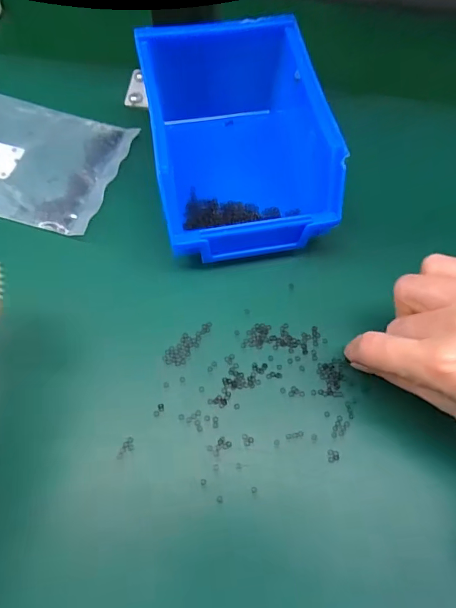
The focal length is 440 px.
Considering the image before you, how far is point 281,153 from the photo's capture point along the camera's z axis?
0.324 meters

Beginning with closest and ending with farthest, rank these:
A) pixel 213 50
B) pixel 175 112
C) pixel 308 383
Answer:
pixel 308 383 < pixel 213 50 < pixel 175 112

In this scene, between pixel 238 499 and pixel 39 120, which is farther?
pixel 39 120

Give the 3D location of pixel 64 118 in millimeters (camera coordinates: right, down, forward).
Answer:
(-125, -141, 339)

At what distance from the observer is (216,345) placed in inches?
10.78

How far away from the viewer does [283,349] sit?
27.5 centimetres

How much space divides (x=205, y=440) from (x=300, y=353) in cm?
7.7

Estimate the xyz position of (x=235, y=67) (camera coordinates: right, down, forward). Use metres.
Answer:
(0.005, -0.166, 0.312)

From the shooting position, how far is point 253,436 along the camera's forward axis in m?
0.253

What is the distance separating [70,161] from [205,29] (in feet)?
0.423

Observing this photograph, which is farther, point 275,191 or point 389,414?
point 275,191

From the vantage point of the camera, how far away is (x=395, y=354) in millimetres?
209

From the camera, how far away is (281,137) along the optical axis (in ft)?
1.081

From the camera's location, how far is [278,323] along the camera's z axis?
0.923 feet

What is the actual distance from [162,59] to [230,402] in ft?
0.744

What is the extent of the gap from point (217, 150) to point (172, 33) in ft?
0.262

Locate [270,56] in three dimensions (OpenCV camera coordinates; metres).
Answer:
(0.029, -0.171, 0.307)

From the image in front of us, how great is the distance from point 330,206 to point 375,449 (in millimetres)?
144

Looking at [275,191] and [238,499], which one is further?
[275,191]

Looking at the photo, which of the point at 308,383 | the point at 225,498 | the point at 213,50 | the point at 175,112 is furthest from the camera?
the point at 175,112

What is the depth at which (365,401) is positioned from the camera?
10.35 inches

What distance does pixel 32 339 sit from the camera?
12.35 inches

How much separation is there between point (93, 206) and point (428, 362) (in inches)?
9.08
